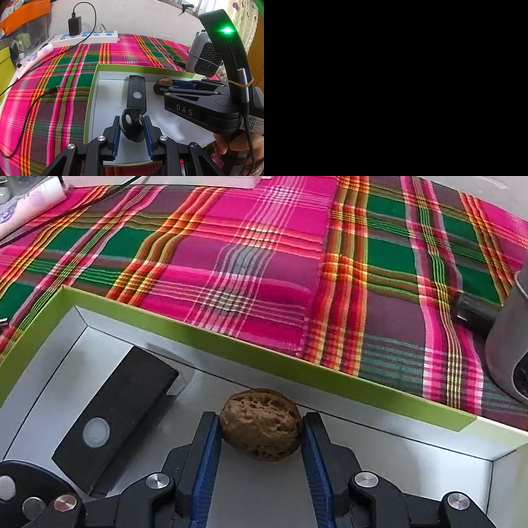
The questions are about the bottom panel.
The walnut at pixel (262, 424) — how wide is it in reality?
3.0 centimeters
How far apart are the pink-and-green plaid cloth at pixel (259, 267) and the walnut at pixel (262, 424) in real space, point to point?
11.4 centimeters
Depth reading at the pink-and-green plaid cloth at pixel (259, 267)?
19.1 centimeters
